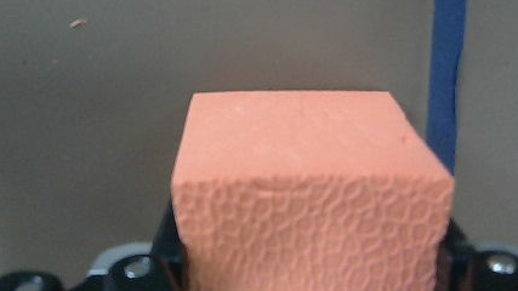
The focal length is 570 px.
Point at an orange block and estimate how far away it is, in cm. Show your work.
Pixel: (312, 195)
Edge pixels: (180, 230), (444, 230)
Apparent size = 444 - 180 = 264 px
Physical size ≈ 5.7 cm
Depth = focal length · physical size / apparent size = 570 · 5.7 / 264 = 12.3 cm
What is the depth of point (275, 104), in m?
0.162
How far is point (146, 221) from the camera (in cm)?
18.4
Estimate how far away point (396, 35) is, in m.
0.170
